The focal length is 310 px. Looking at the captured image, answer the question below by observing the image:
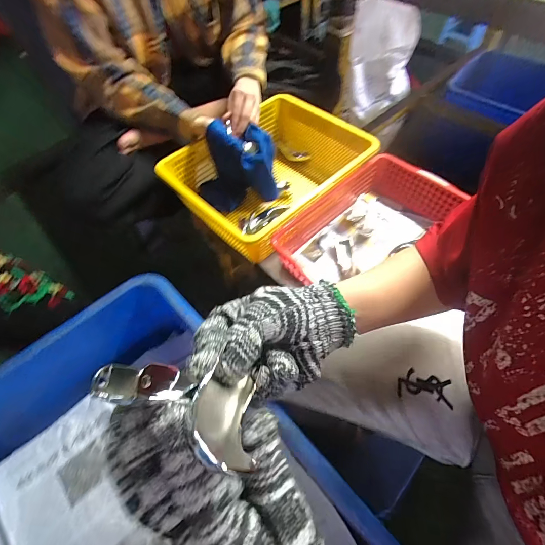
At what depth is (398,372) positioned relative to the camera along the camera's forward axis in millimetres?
374

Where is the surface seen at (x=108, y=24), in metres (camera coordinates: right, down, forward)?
(-0.320, -0.485, 0.605)

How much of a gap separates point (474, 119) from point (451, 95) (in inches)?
7.72

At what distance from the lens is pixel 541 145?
0.20m

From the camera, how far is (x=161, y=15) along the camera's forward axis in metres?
0.66

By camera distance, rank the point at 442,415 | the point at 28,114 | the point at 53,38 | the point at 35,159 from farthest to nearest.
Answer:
the point at 35,159
the point at 28,114
the point at 53,38
the point at 442,415

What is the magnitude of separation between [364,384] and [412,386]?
0.185 feet

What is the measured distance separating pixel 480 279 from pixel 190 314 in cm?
35.9

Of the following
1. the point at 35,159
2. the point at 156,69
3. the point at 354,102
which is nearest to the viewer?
the point at 156,69

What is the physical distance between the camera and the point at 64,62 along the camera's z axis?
23.90 inches

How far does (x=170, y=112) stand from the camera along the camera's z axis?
639mm

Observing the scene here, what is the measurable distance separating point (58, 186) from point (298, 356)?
1.84 m

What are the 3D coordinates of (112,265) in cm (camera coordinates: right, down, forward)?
(-66.7, -3.1, 129.1)

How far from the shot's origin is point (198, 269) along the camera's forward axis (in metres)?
1.36

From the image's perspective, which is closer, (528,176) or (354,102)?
(528,176)

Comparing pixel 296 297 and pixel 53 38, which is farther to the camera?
pixel 53 38

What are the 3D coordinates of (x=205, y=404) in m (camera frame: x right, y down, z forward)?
(-0.041, 0.080, 0.188)

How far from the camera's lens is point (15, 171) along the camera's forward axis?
1.48 metres

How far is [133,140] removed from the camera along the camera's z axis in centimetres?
66.2

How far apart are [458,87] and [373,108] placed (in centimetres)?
32.3

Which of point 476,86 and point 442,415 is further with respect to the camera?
point 476,86

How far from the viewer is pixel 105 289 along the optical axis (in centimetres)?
130.4

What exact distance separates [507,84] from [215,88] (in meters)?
1.12
